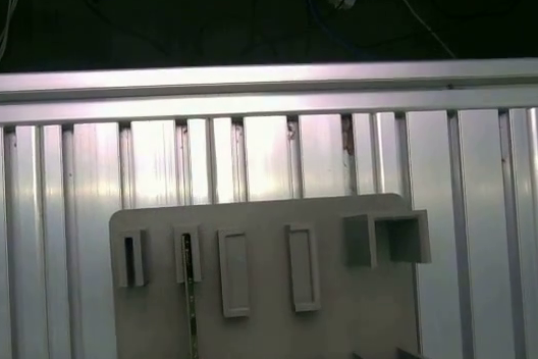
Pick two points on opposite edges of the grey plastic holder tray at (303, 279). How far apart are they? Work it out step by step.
Real span ≈ 20.6 cm
Opposite edges: (118, 341), (416, 322)
Apparent span = √((416 − 118)² + (341 − 322)²) = 299 px
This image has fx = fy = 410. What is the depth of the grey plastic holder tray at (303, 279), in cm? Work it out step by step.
Depth = focal length × real span ÷ apparent span = 410 × 20.6 ÷ 299 = 28.2 cm
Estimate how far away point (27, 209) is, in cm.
27.9
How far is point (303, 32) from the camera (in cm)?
112.4
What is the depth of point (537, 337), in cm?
29.1
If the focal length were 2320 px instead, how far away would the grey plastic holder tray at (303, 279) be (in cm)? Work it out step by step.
Depth = focal length × real span ÷ apparent span = 2320 × 20.6 ÷ 299 = 159.8 cm
